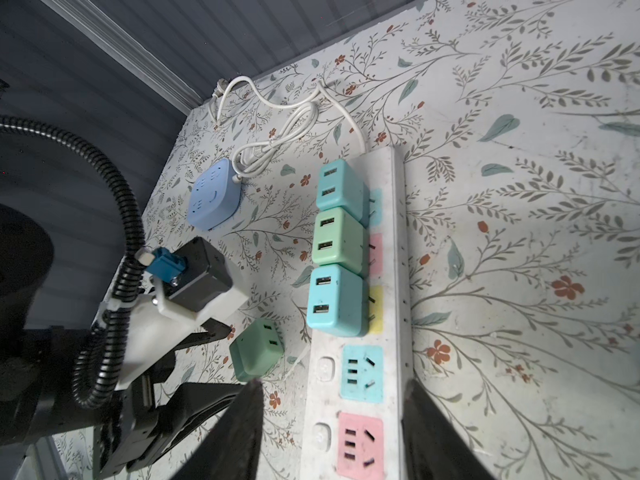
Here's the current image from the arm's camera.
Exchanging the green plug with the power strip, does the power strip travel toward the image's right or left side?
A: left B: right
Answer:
A
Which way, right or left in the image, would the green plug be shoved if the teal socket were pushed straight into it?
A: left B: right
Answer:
A
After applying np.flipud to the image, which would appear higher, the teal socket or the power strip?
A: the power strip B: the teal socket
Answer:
B
